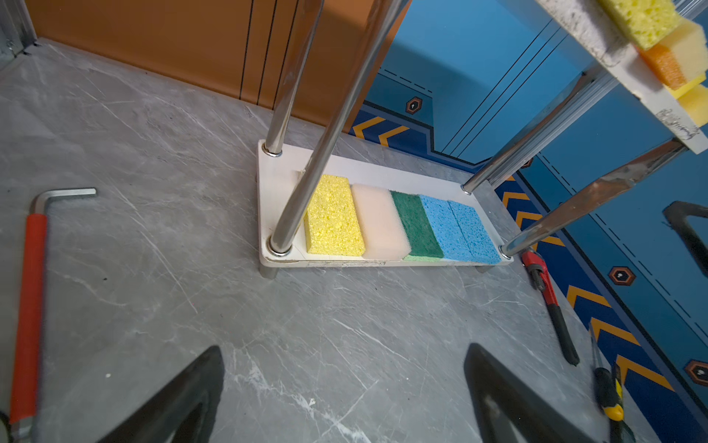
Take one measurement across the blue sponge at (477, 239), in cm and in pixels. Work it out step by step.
Real size ≈ 11.9 cm
Endpoints: (465, 205), (487, 263)
Apparent size = √((487 - 465)² + (263 - 205)²) = 62 px
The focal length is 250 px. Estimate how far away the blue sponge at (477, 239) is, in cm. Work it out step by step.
Distance = focal length · real size / apparent size = 250 · 11.9 / 62 = 48.0 cm
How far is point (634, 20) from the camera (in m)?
0.14
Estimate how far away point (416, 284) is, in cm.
43.0
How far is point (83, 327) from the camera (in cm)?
22.7
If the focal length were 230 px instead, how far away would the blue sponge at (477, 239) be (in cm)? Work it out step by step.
Distance = focal length · real size / apparent size = 230 · 11.9 / 62 = 44.1 cm
